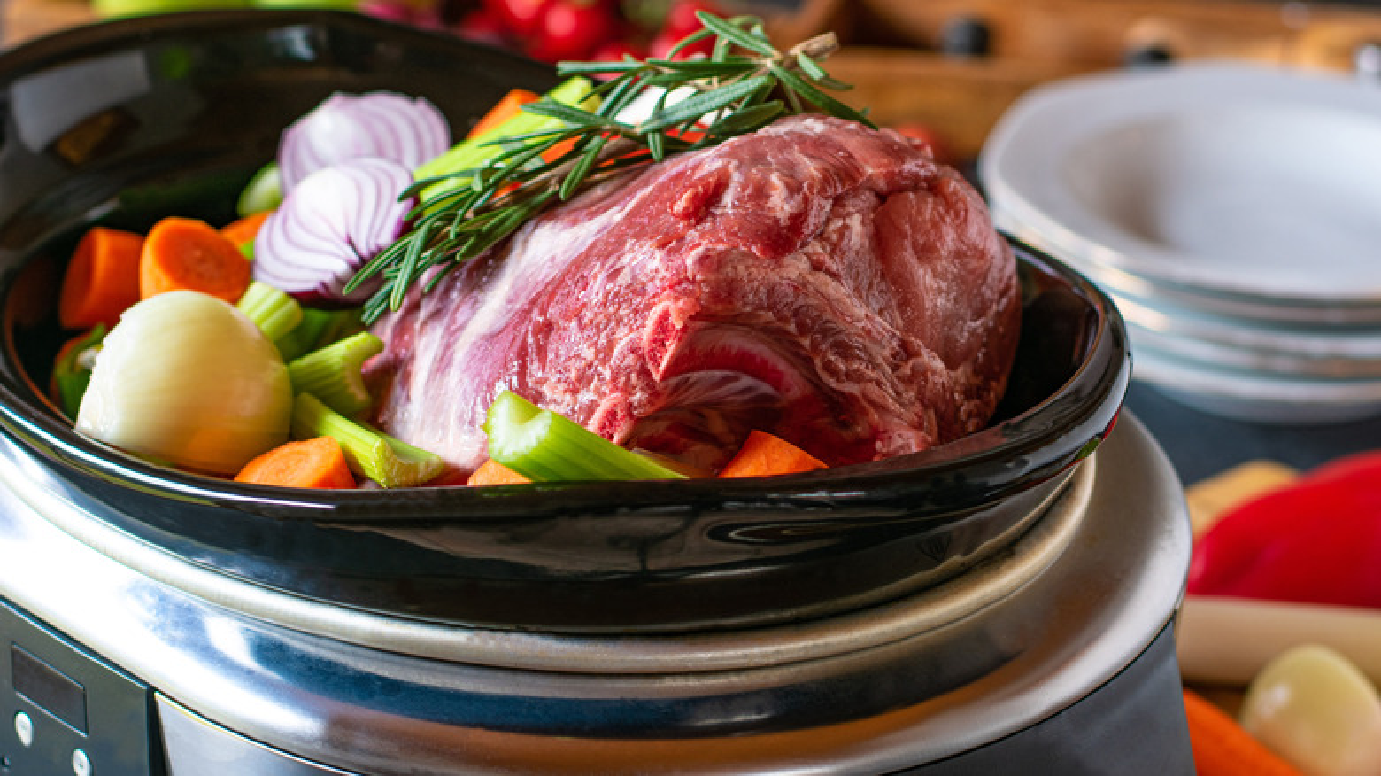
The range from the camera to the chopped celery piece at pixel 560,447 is 21.5 inches.
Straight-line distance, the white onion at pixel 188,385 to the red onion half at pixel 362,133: 7.1 inches.
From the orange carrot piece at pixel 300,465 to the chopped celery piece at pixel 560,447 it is 3.8 inches.
